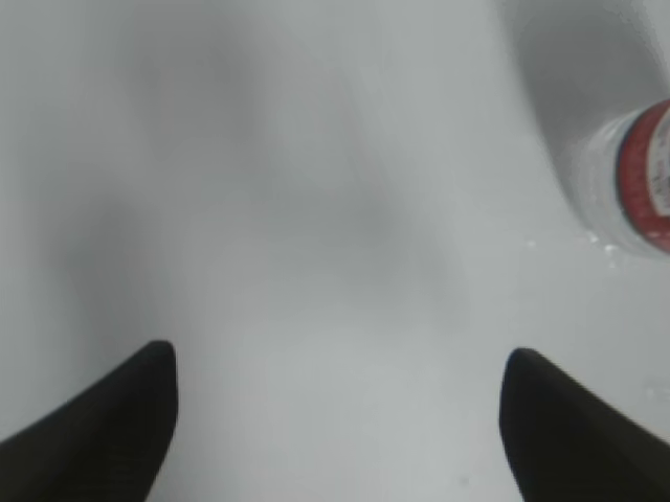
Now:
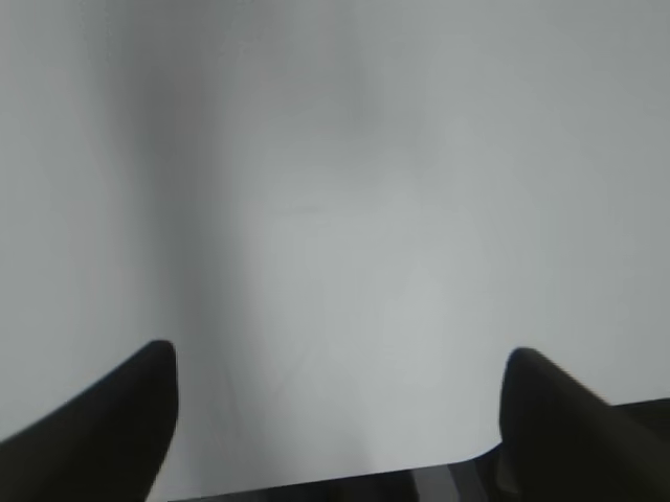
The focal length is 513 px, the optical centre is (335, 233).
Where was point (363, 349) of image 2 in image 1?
out of view
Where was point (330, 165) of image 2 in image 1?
out of view
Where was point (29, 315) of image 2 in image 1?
out of view
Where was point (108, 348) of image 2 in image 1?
out of view
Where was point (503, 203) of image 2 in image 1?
out of view
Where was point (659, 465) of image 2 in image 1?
on the gripper
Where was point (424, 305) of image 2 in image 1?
out of view
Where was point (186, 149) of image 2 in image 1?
out of view
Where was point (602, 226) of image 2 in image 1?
out of view
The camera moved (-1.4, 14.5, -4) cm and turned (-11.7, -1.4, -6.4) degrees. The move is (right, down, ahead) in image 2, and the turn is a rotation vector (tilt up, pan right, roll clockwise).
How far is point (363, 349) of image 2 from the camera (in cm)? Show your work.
Match in image 1: out of view, so can't triangulate
Estimated depth ≈ 30.9 cm
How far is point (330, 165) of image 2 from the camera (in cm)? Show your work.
Match in image 1: out of view, so can't triangulate
Estimated depth ≈ 29.1 cm
